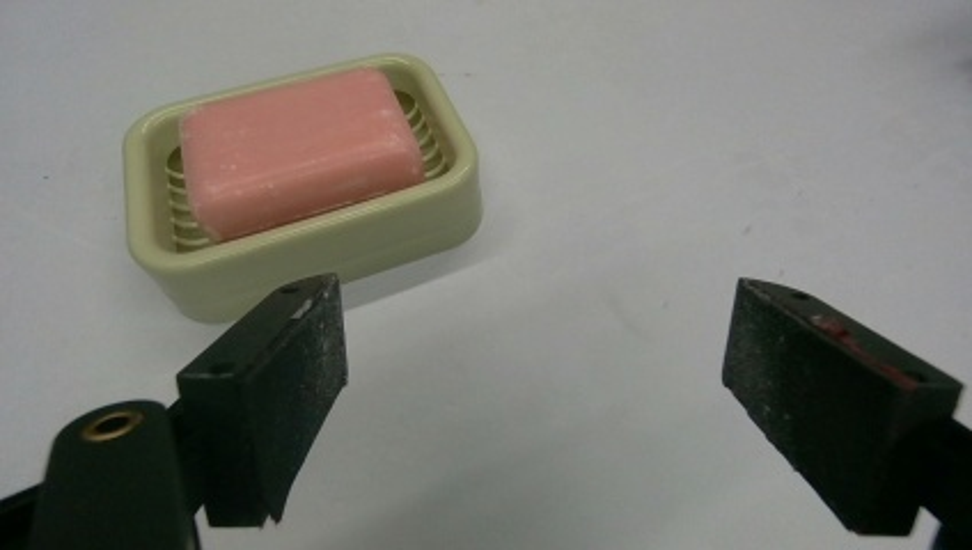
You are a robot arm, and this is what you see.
What would the pink soap bar at x=301, y=147 measure tip to tip?
I'd say 7.3 centimetres.
Next, the distance between the soap dish at x=413, y=223 and the pink soap bar at x=301, y=147.
approx 4.5 centimetres
